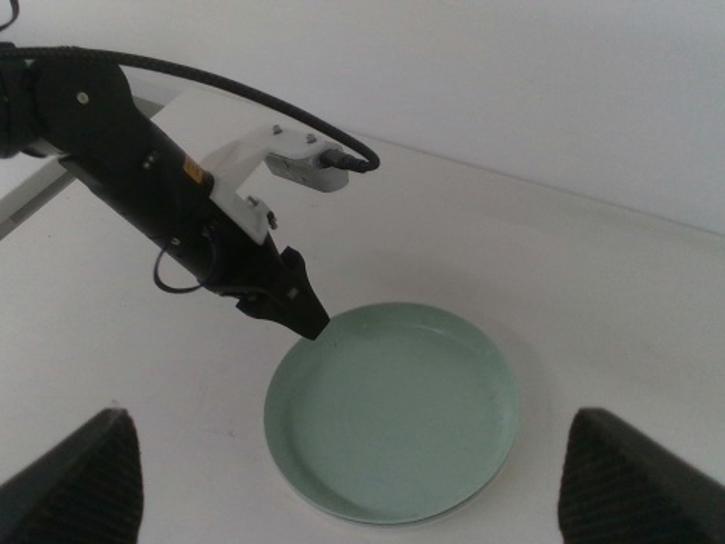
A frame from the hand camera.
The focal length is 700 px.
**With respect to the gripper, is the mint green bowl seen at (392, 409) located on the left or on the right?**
Right, judging by the image.

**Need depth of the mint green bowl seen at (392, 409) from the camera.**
The mint green bowl seen at (392, 409) sits about 52.1 centimetres away.

